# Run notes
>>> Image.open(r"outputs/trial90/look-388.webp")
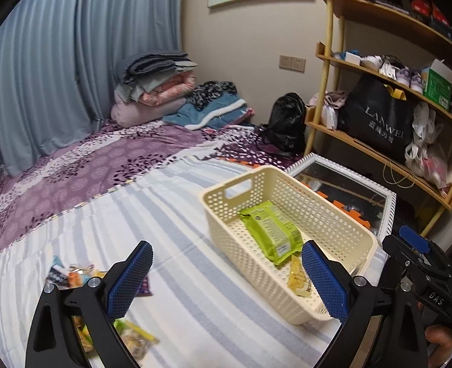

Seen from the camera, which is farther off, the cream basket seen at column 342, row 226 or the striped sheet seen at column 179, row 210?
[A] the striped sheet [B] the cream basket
A
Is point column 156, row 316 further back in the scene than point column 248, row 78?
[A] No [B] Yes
A
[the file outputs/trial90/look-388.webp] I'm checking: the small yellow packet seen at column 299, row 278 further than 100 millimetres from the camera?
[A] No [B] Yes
B
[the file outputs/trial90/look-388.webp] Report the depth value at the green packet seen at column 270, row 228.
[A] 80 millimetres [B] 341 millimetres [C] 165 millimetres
B
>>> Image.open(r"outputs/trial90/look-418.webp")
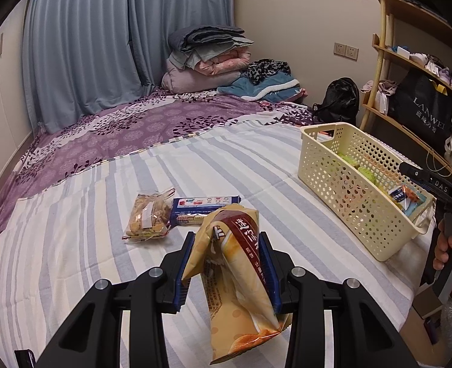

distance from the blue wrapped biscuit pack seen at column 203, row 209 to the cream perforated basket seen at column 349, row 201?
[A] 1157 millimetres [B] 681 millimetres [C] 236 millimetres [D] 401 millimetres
C
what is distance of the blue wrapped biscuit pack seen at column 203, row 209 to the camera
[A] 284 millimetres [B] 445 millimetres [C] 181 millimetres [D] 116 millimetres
A
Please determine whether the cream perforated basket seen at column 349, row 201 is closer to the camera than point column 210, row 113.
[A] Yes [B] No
A
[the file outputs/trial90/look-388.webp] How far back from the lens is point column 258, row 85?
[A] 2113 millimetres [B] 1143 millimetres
B
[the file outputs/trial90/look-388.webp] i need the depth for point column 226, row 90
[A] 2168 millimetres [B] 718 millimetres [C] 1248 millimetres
C
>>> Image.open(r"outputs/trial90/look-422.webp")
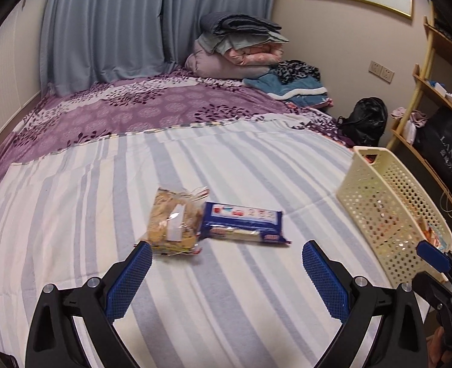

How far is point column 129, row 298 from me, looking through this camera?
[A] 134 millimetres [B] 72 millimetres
B
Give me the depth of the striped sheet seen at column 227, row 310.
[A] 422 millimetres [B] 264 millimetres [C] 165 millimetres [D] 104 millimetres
C
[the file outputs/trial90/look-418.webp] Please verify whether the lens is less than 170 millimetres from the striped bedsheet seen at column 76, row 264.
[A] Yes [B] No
B
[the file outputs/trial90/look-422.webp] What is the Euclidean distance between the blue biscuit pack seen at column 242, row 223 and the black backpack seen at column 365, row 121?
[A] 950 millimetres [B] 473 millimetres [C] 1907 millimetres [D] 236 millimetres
A
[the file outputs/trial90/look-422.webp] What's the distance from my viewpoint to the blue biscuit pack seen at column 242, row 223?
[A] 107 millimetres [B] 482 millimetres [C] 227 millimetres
C
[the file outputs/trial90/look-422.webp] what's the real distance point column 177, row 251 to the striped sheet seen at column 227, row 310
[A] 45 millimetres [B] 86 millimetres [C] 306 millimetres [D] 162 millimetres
B
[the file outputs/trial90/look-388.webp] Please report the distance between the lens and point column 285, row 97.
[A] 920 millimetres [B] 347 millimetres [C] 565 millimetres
A
